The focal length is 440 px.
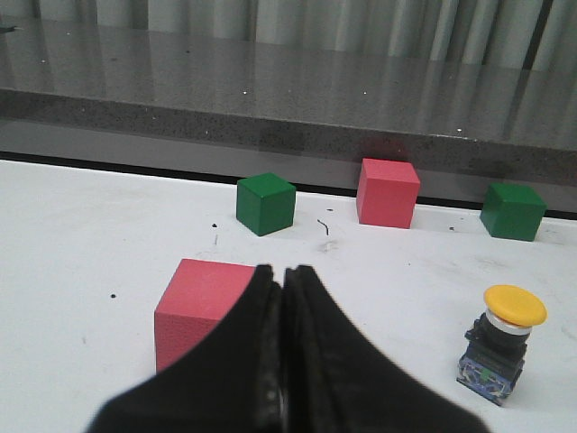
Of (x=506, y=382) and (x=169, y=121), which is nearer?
(x=506, y=382)

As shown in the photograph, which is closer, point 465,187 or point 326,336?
point 326,336

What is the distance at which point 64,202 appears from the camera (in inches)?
19.99

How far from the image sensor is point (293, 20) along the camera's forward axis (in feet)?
3.68

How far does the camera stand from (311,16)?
3.744 ft

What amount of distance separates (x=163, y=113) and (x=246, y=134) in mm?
106

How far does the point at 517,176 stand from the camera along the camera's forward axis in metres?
0.56

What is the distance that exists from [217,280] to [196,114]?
0.986 ft

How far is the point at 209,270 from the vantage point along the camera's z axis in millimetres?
317

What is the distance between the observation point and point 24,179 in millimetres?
549

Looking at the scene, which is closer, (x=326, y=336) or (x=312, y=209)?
(x=326, y=336)

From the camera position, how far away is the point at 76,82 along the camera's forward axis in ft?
2.01

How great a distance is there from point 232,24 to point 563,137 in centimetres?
82.5

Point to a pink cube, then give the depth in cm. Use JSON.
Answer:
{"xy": [199, 308], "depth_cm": 28.0}

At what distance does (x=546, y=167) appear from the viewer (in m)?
0.55

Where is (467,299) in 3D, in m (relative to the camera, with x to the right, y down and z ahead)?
(0.165, 0.096, 0.413)

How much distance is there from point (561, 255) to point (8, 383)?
0.53m

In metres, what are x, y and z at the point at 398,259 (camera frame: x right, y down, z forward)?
(0.115, 0.066, 0.462)
